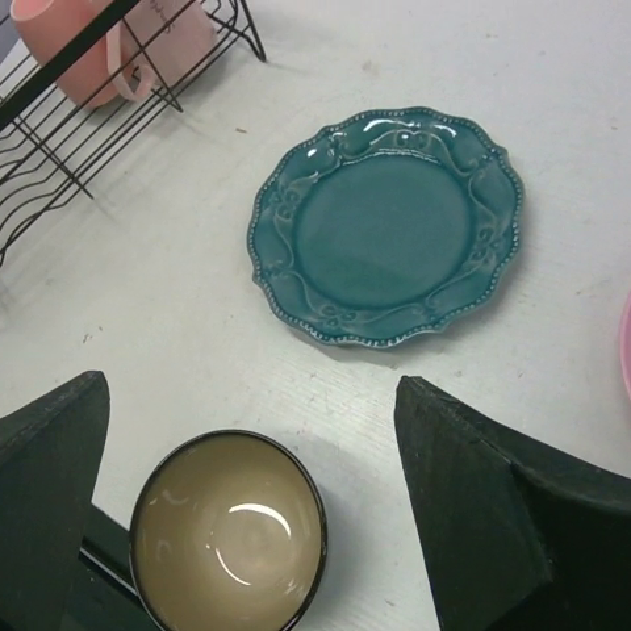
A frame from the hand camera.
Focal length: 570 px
From the hand's current position, the bowl at pixel (229, 525) is to the left.
The Euclidean distance from the gripper fingertips to the teal plate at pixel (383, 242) is 30.7 cm.
Counting only the direction the gripper points, the bowl at pixel (229, 525) is ahead of the jaw tips by 5.6 cm.
